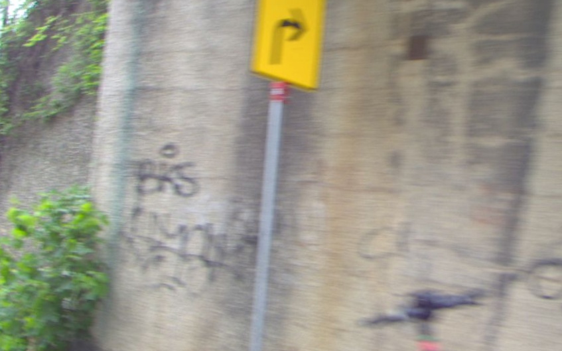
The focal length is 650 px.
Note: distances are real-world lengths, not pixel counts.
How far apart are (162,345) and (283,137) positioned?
1834 mm

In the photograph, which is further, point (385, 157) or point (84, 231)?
point (84, 231)

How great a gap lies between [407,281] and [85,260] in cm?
296

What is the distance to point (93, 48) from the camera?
24.4 ft

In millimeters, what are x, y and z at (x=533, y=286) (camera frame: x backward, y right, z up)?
(-3387, 1381, -572)

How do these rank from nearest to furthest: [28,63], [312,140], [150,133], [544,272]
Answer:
[544,272] → [312,140] → [150,133] → [28,63]

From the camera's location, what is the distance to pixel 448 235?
12.4 feet

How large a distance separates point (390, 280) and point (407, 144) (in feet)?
2.67

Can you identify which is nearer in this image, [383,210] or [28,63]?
[383,210]

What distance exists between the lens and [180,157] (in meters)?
5.30

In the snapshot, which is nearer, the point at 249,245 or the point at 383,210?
the point at 383,210

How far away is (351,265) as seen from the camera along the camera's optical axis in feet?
13.7

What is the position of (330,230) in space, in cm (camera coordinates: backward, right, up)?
(-429, 33, -34)

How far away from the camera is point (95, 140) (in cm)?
592

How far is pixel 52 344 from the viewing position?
6168 millimetres

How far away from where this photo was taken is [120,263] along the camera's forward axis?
18.2 ft

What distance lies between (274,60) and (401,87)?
80cm

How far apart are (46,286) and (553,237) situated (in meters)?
3.97

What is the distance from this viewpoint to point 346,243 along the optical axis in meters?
4.21

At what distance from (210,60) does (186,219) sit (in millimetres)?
1161

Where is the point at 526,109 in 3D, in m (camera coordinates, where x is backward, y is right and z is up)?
(-3.60, 1.38, 0.37)

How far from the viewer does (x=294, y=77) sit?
415cm

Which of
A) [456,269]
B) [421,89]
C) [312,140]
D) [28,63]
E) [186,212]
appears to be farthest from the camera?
[28,63]
